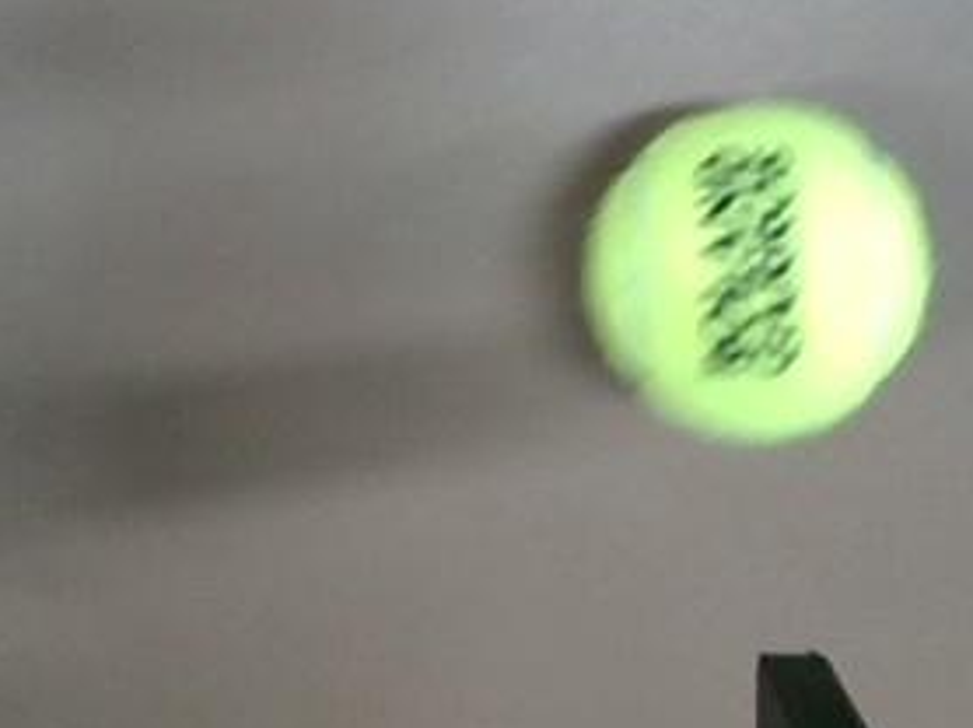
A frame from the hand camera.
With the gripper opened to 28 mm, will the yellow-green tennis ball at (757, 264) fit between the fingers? no
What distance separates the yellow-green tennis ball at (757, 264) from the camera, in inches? about 10.1 in
